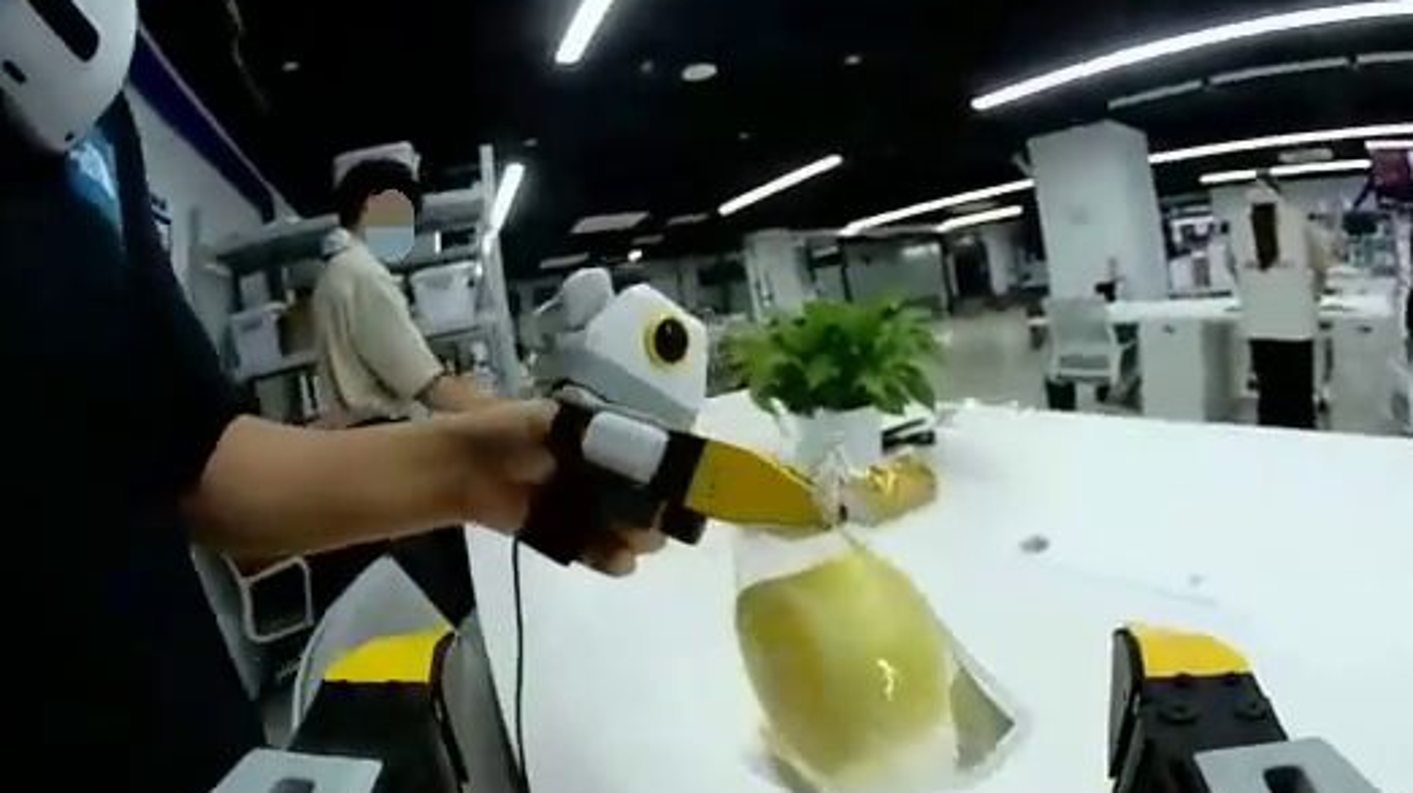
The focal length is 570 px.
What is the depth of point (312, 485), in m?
0.23
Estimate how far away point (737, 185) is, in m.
5.26
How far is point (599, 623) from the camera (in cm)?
61.4
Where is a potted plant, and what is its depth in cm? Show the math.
Position in the image: (837, 364)
Edges: (782, 410), (935, 341)
Size in pixels = √((935 - 782)² + (410 - 341)²) = 168 px
Physical size ≈ 29.3 cm
Distance = focal length · physical size / size in pixels = 570 · 29.3 / 168 = 99.4 cm
